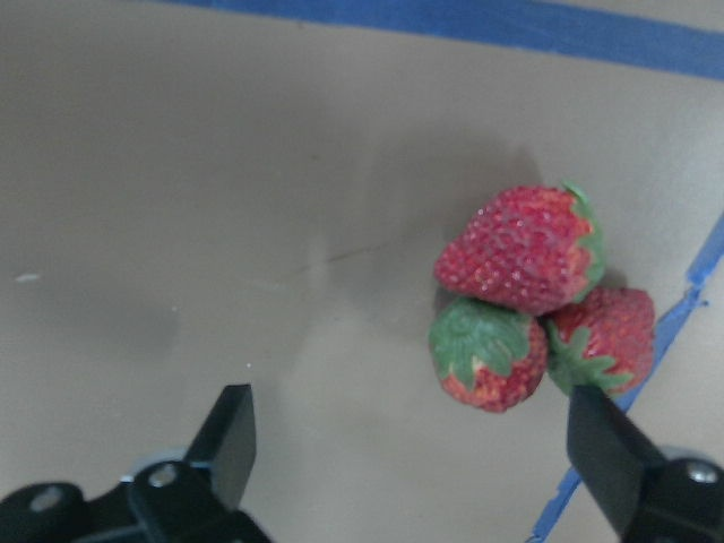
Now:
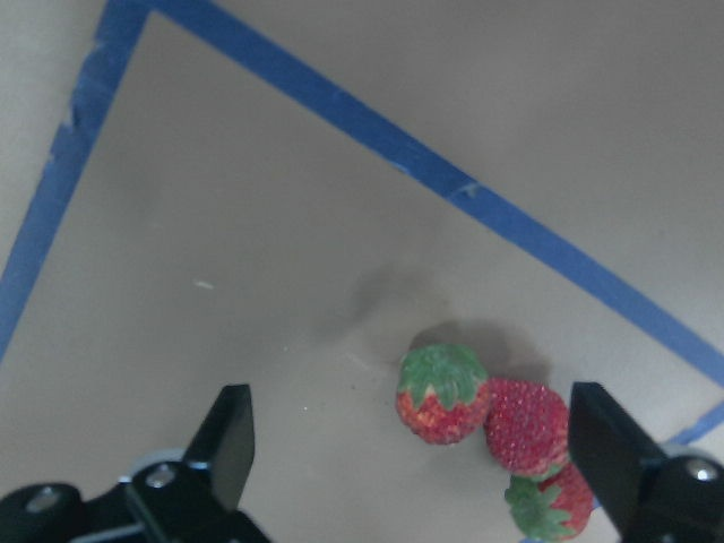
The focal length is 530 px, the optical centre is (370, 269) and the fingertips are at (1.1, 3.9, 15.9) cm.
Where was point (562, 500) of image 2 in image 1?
[597, 344]
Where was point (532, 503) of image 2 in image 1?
[562, 360]
